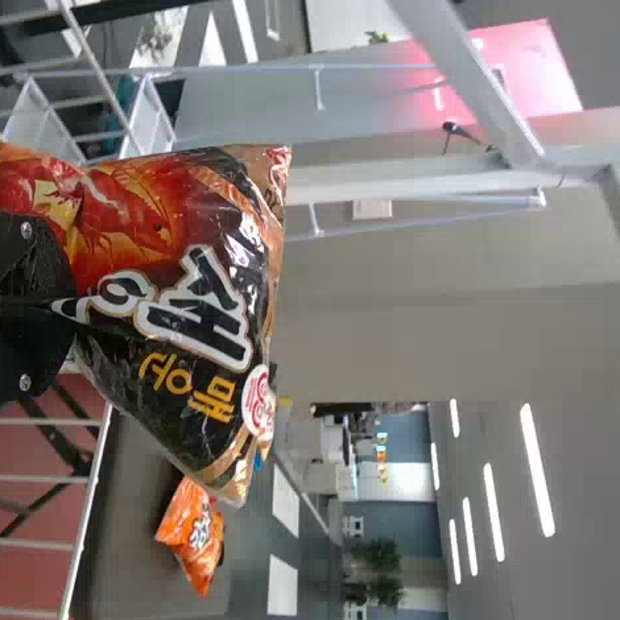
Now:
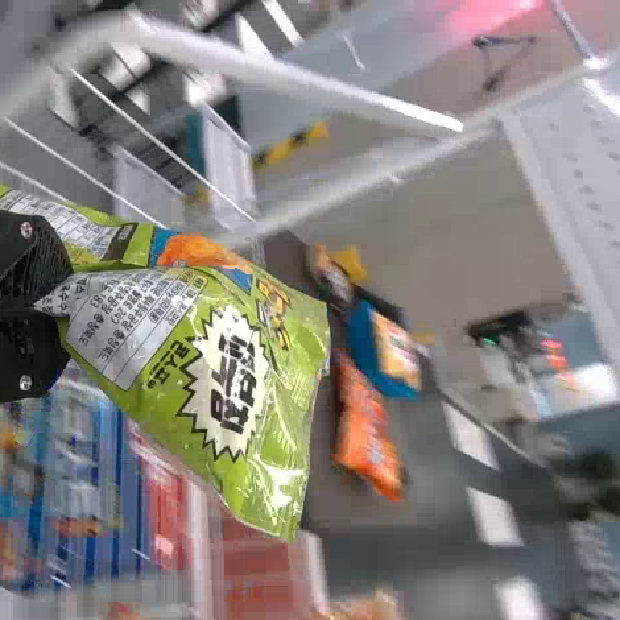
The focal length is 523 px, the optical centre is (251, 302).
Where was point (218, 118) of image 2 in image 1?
[155, 96]
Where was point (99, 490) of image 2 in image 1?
out of view
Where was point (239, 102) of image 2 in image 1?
[184, 88]
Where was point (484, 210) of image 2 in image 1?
[393, 295]
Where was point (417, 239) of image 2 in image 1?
[317, 301]
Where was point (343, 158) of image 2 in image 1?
hidden
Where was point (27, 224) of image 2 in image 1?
on the gripper
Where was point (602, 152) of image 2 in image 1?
out of view
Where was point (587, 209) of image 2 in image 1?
out of view
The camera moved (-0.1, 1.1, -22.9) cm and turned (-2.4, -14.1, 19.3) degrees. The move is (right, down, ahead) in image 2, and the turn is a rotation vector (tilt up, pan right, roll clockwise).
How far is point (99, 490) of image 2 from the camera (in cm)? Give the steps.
Match in image 1: out of view, so can't triangulate
Depth by eye ≈ 43.7 cm
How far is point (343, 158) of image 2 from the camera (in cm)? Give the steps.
Match in image 1: hidden, so can't triangulate
Depth by eye ≈ 193.9 cm
